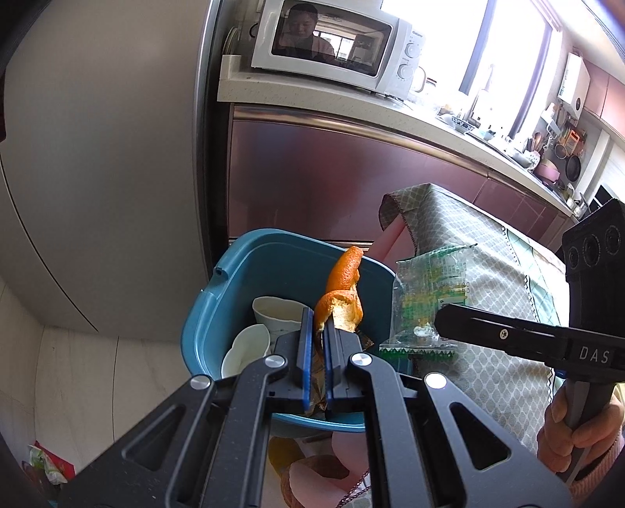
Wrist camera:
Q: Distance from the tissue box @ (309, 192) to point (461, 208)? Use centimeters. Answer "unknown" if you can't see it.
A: unknown
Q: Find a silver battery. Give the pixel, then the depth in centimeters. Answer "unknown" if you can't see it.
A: unknown
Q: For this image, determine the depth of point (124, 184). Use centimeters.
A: approximately 29.3 centimetres
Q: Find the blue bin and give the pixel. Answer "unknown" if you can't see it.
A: (274, 266)
